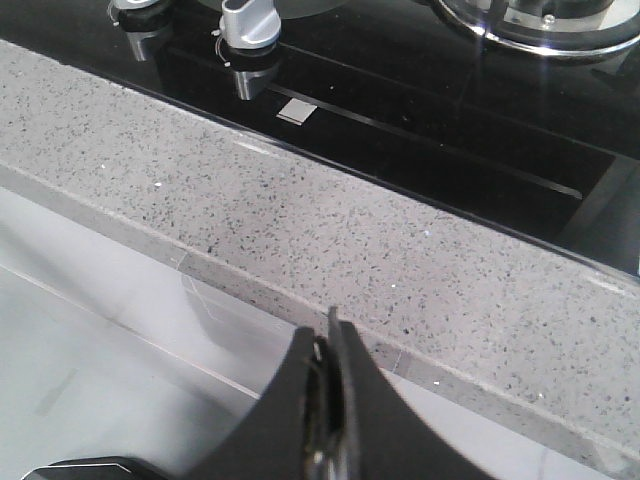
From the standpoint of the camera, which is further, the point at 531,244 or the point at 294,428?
the point at 531,244

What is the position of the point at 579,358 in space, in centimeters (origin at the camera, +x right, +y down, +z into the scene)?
(12.6, 6.3, 23.9)

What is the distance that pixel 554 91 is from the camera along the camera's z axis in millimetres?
330

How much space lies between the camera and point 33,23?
1.203ft

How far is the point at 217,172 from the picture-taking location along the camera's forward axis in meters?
0.300

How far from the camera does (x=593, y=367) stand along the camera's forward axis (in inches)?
9.32

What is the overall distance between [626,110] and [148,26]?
33.5cm

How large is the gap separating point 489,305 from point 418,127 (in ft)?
0.401

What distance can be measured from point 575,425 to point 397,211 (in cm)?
13.5

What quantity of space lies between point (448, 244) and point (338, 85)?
135 mm

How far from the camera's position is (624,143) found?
1.003 feet

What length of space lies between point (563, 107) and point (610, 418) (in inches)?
7.60

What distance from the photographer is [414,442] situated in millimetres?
69

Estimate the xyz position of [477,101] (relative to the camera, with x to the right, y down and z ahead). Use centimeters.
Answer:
(10.5, -8.3, 32.5)

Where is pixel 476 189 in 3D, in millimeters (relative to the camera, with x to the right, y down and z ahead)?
(93, -23, 288)

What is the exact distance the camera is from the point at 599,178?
29.1cm

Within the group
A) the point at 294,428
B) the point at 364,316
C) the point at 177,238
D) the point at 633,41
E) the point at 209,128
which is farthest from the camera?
the point at 633,41

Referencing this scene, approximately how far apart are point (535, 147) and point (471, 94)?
2.20 inches

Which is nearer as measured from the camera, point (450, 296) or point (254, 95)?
point (450, 296)

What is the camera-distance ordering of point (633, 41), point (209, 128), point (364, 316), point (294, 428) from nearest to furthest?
point (294, 428)
point (364, 316)
point (209, 128)
point (633, 41)

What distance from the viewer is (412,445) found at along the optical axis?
0.068 meters

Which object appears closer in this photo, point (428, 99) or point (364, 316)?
point (364, 316)

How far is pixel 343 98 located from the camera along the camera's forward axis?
32.7cm
